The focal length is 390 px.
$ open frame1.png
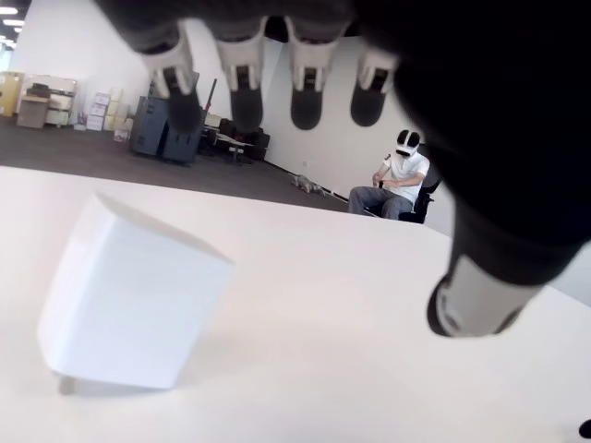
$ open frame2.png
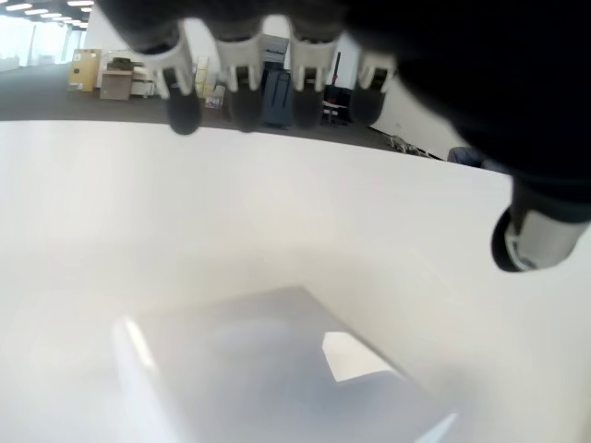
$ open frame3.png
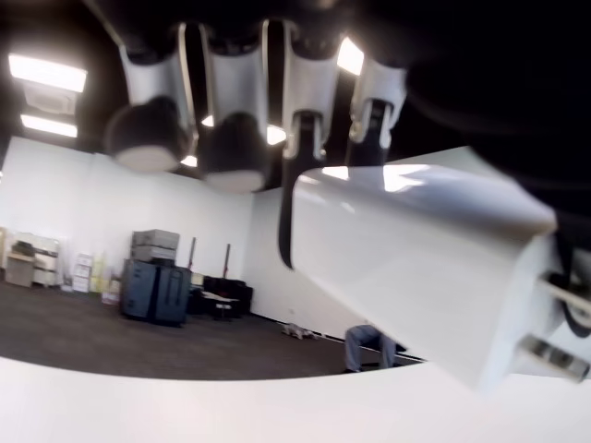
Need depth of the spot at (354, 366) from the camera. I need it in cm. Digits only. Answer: 316.8
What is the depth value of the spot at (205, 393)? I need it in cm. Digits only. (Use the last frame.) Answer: 46.7
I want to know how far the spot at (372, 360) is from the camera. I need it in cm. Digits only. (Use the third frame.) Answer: 337.2
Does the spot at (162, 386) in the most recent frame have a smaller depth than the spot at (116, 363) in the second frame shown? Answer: no
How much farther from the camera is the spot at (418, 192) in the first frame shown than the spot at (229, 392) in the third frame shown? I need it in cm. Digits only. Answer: 260.3
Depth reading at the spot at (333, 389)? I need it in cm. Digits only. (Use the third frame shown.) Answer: 57.7
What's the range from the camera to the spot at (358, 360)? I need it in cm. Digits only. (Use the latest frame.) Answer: 317.3
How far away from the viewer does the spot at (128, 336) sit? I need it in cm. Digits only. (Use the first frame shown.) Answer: 11.8
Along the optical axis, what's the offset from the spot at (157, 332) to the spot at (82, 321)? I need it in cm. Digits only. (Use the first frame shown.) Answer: -2.3
